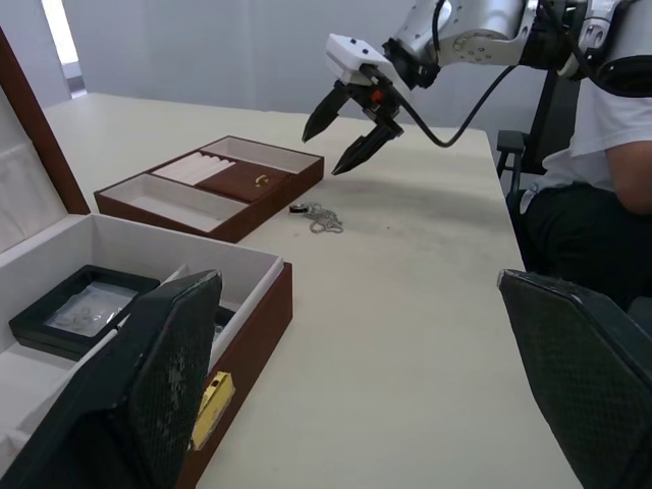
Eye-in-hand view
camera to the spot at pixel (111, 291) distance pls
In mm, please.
296mm

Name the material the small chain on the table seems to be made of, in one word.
Metal

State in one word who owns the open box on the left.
Unknown

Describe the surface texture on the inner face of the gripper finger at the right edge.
It is dark and covered in a fine, grid-like texture.

